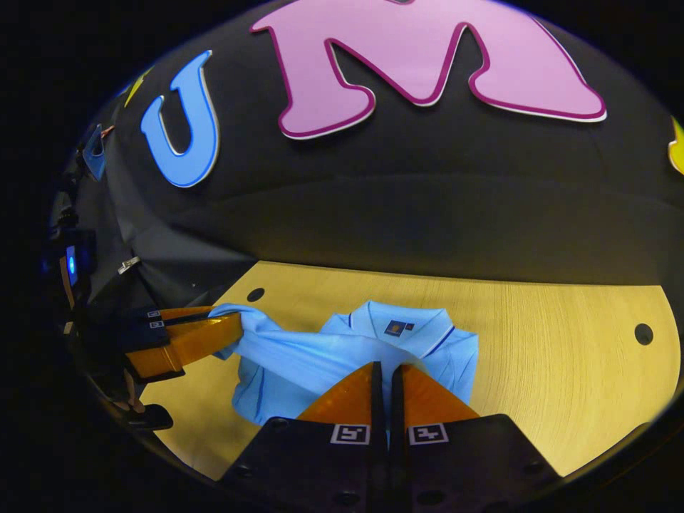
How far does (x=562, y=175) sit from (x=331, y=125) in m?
0.26

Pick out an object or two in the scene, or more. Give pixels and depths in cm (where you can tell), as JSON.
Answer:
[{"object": "shirt", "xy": [355, 349], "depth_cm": 15.3}, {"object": "bench", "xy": [568, 356]}]

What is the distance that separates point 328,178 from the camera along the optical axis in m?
0.29

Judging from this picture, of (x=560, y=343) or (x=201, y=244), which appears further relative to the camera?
(x=201, y=244)

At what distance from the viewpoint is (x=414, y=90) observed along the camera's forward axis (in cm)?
15.2

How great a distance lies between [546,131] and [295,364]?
32.9 centimetres

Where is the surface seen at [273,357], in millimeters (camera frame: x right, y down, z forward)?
(-61, 93, 169)

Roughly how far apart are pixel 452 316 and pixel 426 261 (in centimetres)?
11.8

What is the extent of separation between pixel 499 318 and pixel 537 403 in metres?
0.18

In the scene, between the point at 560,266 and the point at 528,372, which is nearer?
the point at 528,372

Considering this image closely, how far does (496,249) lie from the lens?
0.925 ft

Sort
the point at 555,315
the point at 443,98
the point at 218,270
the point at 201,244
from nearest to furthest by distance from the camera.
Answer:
the point at 443,98
the point at 555,315
the point at 201,244
the point at 218,270

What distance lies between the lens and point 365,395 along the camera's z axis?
0.307 feet

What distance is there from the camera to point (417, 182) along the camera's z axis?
0.803ft

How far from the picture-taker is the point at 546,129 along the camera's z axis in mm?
117

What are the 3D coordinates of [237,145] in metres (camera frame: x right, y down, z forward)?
(-0.165, -0.184, 0.280)

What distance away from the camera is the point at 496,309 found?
308 millimetres

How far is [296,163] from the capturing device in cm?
28.2
